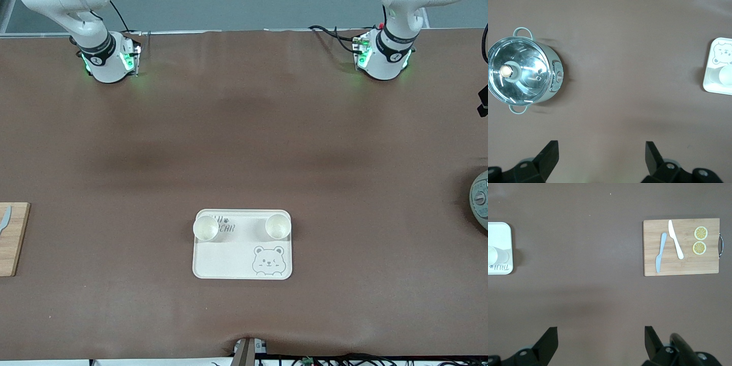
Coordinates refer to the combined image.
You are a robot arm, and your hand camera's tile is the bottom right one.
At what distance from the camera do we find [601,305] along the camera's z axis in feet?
2.158

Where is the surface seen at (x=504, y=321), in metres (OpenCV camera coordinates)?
(-0.472, 0.206, 0.651)

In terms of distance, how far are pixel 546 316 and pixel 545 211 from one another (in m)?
0.459

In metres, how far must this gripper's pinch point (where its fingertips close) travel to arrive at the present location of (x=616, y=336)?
0.553

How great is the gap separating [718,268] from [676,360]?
703 millimetres

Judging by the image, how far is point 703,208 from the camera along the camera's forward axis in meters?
0.639

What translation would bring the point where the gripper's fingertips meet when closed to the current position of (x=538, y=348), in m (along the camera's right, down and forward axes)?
(-0.045, -0.003, -0.051)

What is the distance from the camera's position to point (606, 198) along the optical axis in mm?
628

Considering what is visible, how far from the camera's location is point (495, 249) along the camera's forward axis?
55.2cm

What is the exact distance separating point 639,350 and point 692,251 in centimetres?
50.2

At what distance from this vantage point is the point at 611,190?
2.055ft

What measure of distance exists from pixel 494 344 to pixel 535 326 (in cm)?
19.7

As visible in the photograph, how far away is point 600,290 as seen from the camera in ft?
2.144

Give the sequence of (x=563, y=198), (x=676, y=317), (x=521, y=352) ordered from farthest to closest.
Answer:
1. (x=676, y=317)
2. (x=563, y=198)
3. (x=521, y=352)

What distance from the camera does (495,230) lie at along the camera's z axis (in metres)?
0.621

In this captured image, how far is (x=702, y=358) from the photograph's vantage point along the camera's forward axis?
9.2 cm

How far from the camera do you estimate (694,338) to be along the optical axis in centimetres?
67.8

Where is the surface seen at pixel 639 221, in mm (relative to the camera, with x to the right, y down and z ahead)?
(124, -233, 638)

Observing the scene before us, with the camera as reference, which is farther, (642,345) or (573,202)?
(642,345)

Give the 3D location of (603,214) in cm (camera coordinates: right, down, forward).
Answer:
(-2.9, -26.1, 63.2)

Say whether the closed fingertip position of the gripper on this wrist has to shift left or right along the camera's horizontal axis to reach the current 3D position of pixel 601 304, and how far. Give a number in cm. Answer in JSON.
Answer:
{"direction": "left", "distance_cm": 3.1}

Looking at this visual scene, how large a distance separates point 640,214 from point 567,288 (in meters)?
0.449

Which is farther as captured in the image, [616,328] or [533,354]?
[616,328]

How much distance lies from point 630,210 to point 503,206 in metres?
0.537

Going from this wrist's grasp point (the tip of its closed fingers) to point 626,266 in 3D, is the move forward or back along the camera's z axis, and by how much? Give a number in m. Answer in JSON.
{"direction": "forward", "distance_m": 0.486}

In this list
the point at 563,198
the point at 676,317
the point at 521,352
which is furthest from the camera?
the point at 676,317
